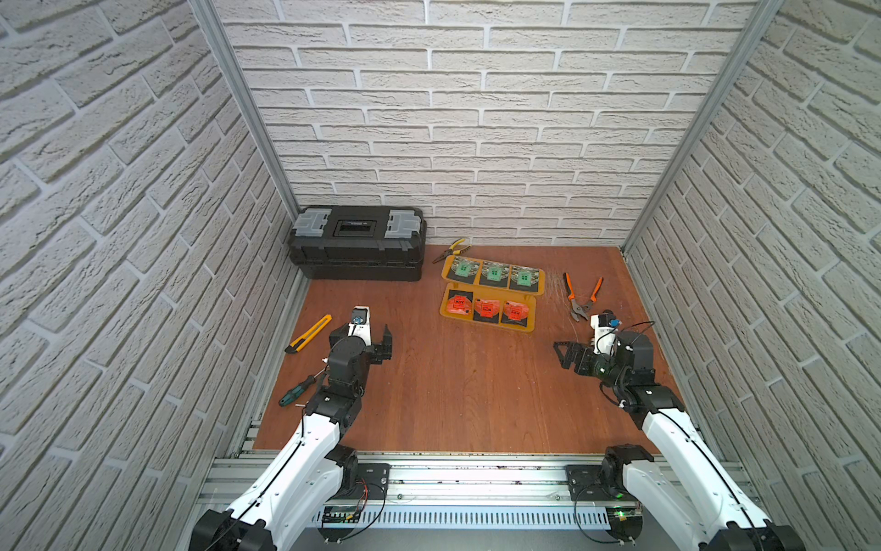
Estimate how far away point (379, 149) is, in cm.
97.7
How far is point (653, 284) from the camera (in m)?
1.124
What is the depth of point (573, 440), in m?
0.823
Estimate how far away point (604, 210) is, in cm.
114.8
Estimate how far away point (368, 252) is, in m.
1.010
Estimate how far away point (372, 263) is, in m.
1.027
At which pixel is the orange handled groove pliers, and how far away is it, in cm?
(577, 311), 104.4 cm
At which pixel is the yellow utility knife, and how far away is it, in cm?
(317, 328), 99.8 cm
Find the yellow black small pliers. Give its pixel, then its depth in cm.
(454, 249), 122.0 cm
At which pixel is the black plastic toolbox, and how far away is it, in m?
(368, 243), 1.009 m
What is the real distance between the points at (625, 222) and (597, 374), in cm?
69.1
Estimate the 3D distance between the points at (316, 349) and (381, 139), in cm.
63.6
